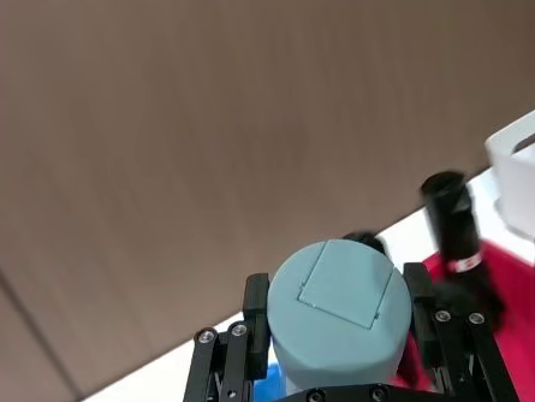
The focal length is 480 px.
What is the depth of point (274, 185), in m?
0.546
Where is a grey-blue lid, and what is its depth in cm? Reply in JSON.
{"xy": [338, 297], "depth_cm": 16.5}
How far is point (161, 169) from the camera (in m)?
0.476
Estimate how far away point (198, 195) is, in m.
0.502
